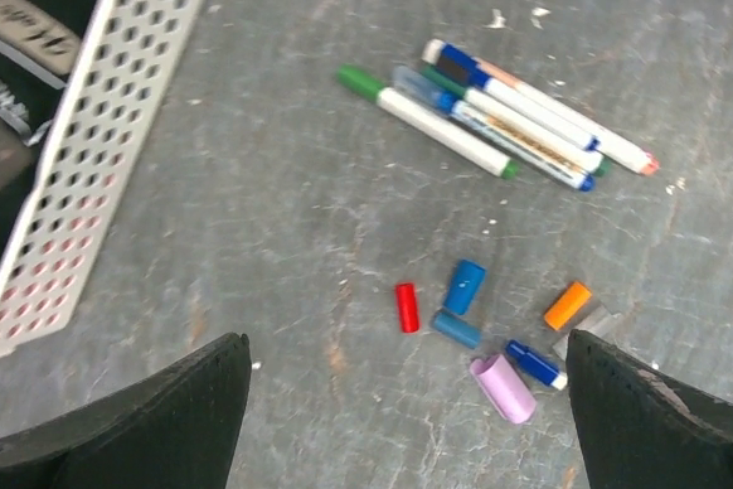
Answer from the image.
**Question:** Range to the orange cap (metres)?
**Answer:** 0.325 metres

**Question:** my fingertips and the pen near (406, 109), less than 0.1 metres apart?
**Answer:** no

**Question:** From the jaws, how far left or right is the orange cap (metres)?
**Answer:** right: 0.097 metres

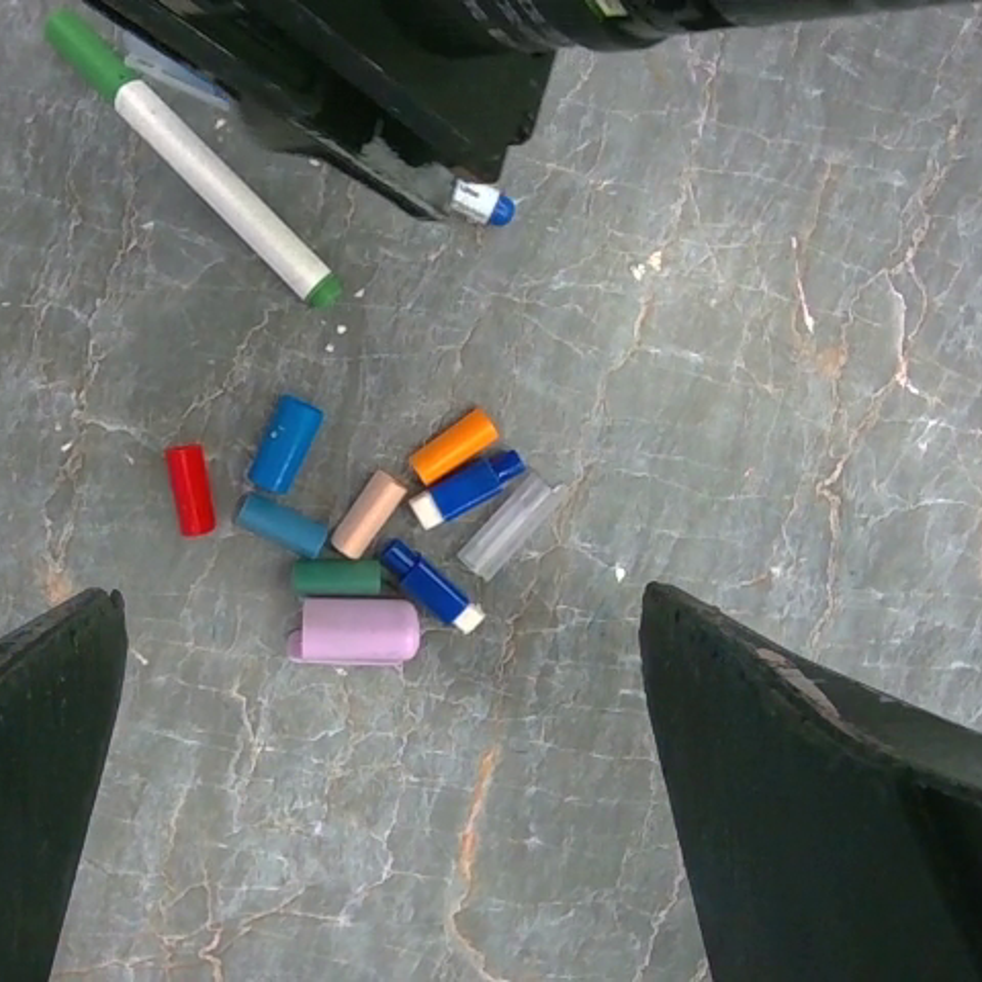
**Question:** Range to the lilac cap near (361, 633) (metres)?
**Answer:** 0.297 metres

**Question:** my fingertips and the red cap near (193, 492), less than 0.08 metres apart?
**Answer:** no

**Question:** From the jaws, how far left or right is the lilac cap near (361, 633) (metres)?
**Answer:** left: 0.007 metres

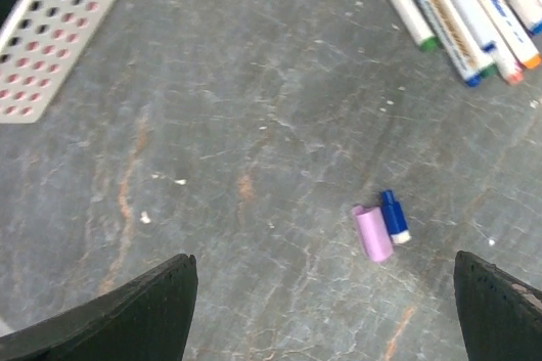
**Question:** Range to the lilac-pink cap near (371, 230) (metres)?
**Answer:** 0.331 metres

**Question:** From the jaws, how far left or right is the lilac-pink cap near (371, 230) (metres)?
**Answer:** right: 0.035 metres

